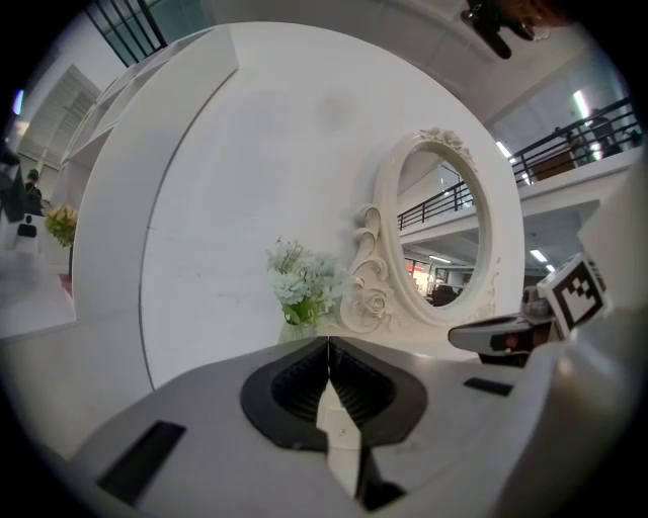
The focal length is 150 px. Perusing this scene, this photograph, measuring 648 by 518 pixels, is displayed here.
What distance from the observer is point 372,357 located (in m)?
0.072

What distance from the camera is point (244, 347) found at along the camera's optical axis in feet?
1.172

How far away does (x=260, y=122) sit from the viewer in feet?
1.270

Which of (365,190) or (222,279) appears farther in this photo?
(365,190)

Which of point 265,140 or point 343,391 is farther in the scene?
point 265,140

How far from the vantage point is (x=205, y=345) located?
0.343 m

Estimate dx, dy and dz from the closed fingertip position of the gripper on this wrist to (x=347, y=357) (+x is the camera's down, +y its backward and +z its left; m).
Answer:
(0.004, 0.031, -0.005)

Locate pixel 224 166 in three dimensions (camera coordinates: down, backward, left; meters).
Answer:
(-0.282, -0.371, 0.307)

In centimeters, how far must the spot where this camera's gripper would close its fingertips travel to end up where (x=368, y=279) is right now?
26.2

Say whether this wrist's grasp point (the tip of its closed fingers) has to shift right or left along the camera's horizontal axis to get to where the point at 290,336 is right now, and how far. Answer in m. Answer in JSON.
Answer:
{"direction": "left", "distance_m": 0.077}

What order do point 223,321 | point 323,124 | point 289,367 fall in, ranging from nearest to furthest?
point 289,367 → point 223,321 → point 323,124

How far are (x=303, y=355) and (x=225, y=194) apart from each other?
465 millimetres

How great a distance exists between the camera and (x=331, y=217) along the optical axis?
402 millimetres

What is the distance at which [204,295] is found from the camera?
13.82 inches

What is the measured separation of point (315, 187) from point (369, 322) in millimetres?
381

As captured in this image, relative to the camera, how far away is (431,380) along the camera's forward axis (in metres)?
0.044

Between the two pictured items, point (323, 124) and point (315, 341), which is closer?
point (315, 341)

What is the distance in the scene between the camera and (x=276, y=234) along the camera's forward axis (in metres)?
0.383

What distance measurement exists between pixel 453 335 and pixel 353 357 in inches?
6.61

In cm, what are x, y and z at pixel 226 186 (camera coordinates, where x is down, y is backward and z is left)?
(-20.9, -37.1, 28.6)

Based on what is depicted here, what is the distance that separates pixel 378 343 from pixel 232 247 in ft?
1.495

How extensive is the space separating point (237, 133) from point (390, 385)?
657mm

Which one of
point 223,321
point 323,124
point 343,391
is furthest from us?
point 323,124

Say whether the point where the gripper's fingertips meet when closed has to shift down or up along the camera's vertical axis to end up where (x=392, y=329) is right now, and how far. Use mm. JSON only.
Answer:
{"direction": "down", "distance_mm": 129}

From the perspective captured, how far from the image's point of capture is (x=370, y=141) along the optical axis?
16.77 inches

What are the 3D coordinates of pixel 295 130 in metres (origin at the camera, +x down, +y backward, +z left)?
(-0.416, -0.399, 0.097)

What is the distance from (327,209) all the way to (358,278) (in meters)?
0.201
